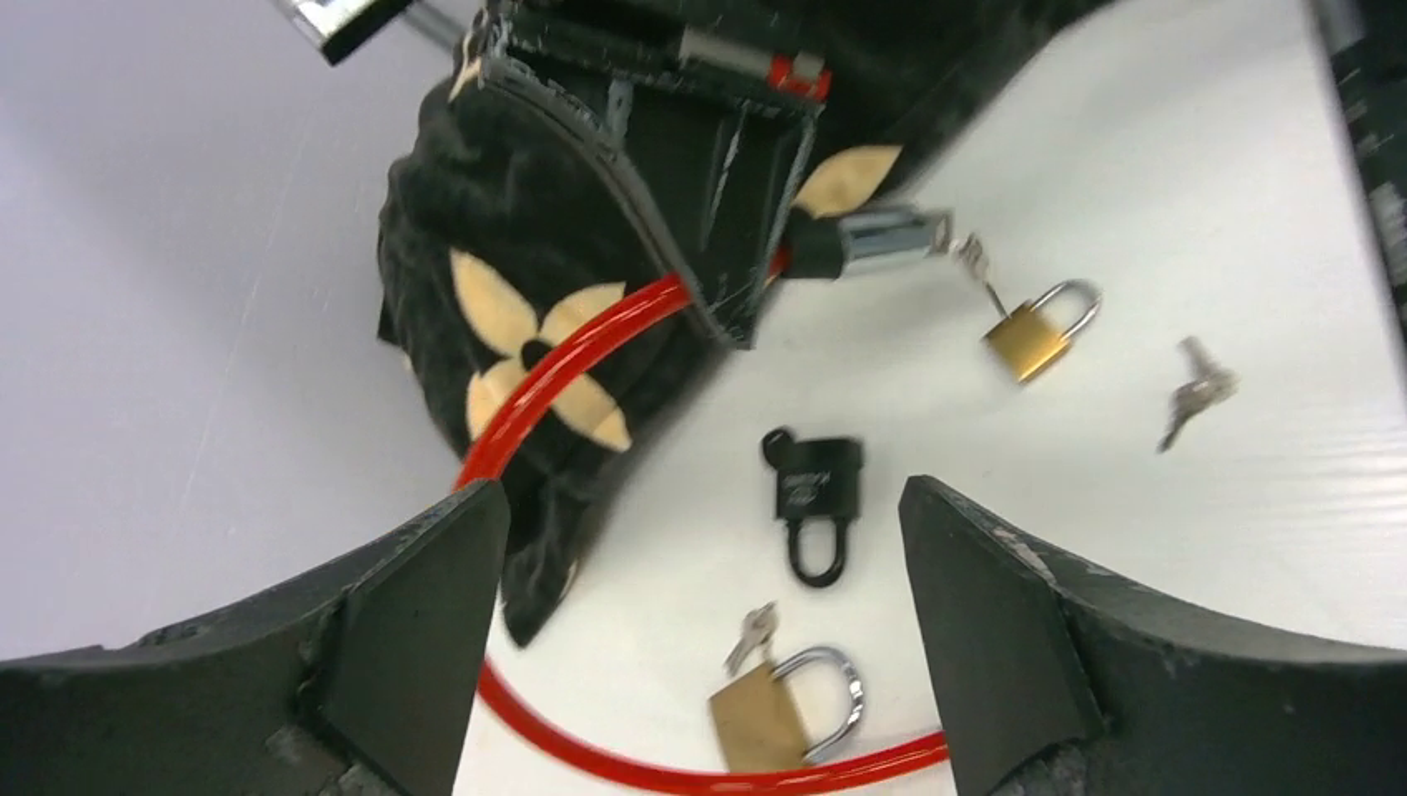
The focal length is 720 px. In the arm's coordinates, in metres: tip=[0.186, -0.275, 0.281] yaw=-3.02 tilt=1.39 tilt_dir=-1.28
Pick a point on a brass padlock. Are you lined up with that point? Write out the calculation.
Brass padlock: at (1027, 344)
Where the gripper would land if lowered straight down: (1107, 619)
Error right in the picture ≈ -0.005 m
Error up in the picture ≈ 0.144 m
Picture right, in the arm's axes = (cos(yaw), sin(yaw)) = (cos(-3.02), sin(-3.02)) = (-0.993, -0.121)
Picture up, in the arm's axes = (-sin(yaw), cos(yaw)) = (0.121, -0.993)
Move = error right * picture right + error up * picture up = -0.005 * (-0.993, -0.121) + 0.144 * (0.121, -0.993) = (0.022, -0.142) m
Target = tip + move = (0.186, -0.275) + (0.022, -0.142) = (0.208, -0.417) m
Distance to move = sqrt(0.022^2 + (-0.142)^2) = 0.144 m
Lined up (within 0.02 m)? 0.144 >= 0.02, so no
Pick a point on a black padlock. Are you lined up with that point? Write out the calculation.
Black padlock: at (818, 465)
Where the gripper would land if lowered straight down: (1107, 619)
Error right in the picture ≈ -0.132 m
Error up in the picture ≈ 0.101 m
Picture right, in the arm's axes = (cos(yaw), sin(yaw)) = (cos(-3.02), sin(-3.02)) = (-0.993, -0.121)
Picture up, in the arm's axes = (-sin(yaw), cos(yaw)) = (0.121, -0.993)
Move = error right * picture right + error up * picture up = -0.132 * (-0.993, -0.121) + 0.101 * (0.121, -0.993) = (0.143, -0.084) m
Target = tip + move = (0.186, -0.275) + (0.143, -0.084) = (0.329, -0.359) m
Distance to move = sqrt(0.143^2 + (-0.084)^2) = 0.166 m
Lined up (within 0.02 m)? 0.166 >= 0.02, so no
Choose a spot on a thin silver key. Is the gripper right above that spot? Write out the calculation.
Thin silver key: at (1213, 382)
Where the gripper would land if lowered straight down: (1107, 619)
Error right in the picture ≈ 0.070 m
Error up in the picture ≈ 0.100 m
Picture right, in the arm's axes = (cos(yaw), sin(yaw)) = (cos(-3.02), sin(-3.02)) = (-0.993, -0.121)
Picture up, in the arm's axes = (-sin(yaw), cos(yaw)) = (0.121, -0.993)
Move = error right * picture right + error up * picture up = 0.070 * (-0.993, -0.121) + 0.100 * (0.121, -0.993) = (-0.057, -0.108) m
Target = tip + move = (0.186, -0.275) + (-0.057, -0.108) = (0.129, -0.383) m
Distance to move = sqrt((-0.057)^2 + (-0.108)^2) = 0.122 m
Lined up (within 0.02 m)? 0.122 >= 0.02, so no
